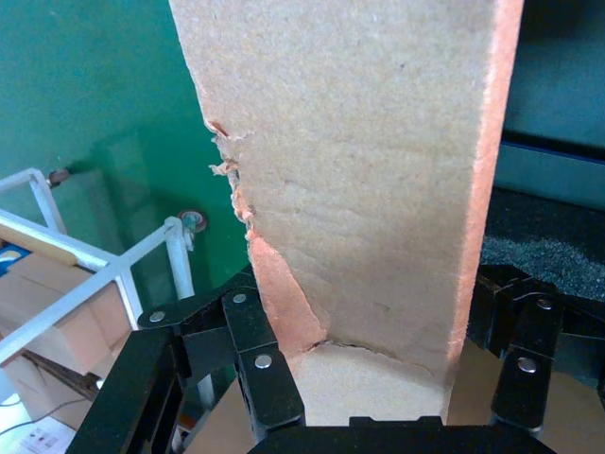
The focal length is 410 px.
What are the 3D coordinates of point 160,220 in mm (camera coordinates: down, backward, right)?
(-23, -1604, -531)

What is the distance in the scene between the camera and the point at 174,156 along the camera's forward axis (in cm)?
133.3

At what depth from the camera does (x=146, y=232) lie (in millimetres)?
1702

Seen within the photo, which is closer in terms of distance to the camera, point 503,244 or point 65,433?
point 503,244

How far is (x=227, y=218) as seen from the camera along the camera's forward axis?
1408 mm

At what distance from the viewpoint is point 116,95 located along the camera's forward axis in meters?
1.284

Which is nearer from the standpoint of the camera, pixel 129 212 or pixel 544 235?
pixel 544 235

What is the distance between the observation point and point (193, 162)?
1308 millimetres

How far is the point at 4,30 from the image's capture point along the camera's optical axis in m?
1.346

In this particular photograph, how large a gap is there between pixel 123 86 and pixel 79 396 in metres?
1.043

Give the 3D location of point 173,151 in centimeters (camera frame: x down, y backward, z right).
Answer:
(-23.4, -132.3, -39.7)

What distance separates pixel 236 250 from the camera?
148.9 centimetres

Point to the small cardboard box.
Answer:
(365, 179)

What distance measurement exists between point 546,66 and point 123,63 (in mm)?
1155

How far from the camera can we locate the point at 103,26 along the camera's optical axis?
1.140m

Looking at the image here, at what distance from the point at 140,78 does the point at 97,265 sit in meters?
0.529

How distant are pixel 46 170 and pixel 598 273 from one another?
6.444 feet

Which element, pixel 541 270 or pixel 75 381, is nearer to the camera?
pixel 541 270
